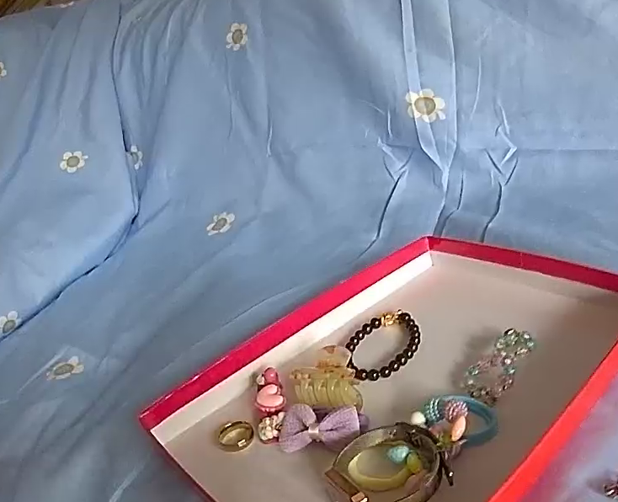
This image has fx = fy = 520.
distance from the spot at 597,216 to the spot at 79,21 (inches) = 40.2
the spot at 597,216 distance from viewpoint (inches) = 17.3
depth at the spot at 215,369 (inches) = 13.3
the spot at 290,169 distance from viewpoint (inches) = 27.6
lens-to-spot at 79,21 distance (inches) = 37.4
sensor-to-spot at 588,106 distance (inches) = 20.1
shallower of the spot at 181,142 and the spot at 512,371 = spot at 512,371
